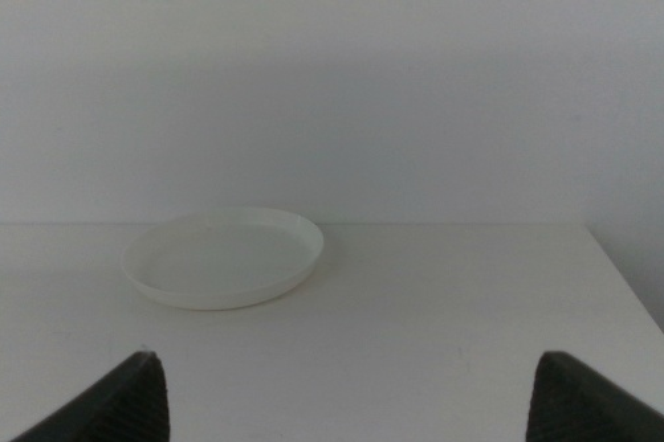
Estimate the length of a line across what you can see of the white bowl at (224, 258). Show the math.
Physical span ≈ 18.2 cm
Edge pixels: (122, 258), (317, 258)
Span in the image = 317 − 122 = 195 px
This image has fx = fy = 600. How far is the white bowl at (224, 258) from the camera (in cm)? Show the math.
Depth = focal length × physical span ÷ span in the image = 600 × 18.2 ÷ 195 = 56.0 cm
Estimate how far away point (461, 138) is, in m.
0.60
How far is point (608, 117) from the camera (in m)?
0.58
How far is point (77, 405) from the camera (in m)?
0.09
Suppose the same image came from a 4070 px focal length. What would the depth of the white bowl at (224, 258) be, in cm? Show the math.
Depth = focal length × physical span ÷ span in the image = 4070 × 18.2 ÷ 195 = 379.9 cm
